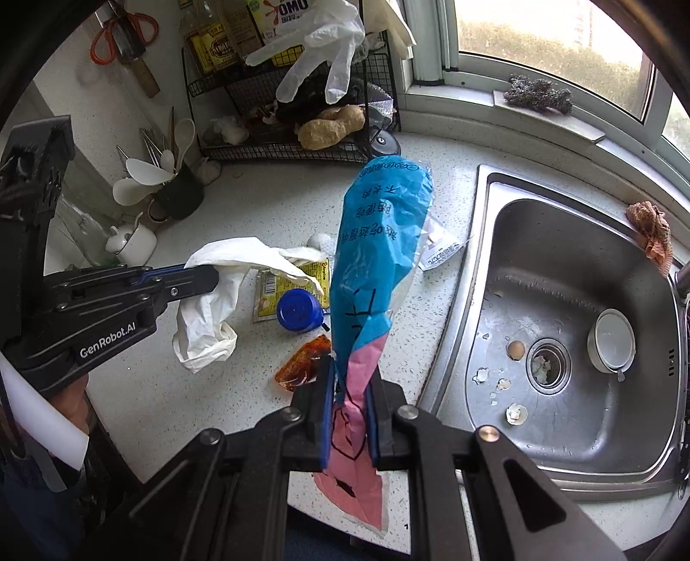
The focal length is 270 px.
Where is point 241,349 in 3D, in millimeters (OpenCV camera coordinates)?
(-117, 61, 274)

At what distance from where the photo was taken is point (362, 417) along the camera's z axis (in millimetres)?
89

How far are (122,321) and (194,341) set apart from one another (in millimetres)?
66

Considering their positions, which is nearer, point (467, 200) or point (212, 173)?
point (467, 200)

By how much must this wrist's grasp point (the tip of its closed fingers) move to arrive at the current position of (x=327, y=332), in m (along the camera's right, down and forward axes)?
(-0.020, 0.001, 0.134)

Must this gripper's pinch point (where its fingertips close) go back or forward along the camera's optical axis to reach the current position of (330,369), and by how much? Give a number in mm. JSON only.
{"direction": "back", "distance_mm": 29}

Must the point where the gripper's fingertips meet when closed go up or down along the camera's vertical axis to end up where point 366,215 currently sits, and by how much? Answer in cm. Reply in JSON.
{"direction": "up", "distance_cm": 6.6}

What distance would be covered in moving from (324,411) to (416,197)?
0.084m

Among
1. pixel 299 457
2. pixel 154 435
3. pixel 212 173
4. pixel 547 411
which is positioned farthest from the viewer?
pixel 212 173

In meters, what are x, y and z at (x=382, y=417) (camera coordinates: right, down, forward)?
(0.011, 0.038, 0.074)

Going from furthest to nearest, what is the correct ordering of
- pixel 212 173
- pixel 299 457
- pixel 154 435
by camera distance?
pixel 212 173 > pixel 154 435 > pixel 299 457

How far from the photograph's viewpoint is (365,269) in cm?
9.2

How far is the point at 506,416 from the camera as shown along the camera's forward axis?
1.105 feet

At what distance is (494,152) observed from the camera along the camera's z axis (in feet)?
1.119

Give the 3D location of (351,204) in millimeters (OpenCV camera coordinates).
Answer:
(2, -37, 105)

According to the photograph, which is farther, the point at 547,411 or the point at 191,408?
the point at 547,411

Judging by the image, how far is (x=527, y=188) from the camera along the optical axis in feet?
0.993

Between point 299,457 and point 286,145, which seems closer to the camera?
point 299,457

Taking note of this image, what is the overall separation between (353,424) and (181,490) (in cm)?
6.3

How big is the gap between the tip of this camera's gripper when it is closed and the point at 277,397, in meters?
0.147

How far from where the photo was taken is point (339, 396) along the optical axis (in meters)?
0.093

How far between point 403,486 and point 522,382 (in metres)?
0.303

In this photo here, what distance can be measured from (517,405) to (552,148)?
0.422 metres

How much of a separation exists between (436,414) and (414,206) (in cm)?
18.6

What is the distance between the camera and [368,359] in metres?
0.090

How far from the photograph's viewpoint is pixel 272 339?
27.2cm

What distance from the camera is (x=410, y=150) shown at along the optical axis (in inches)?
14.61
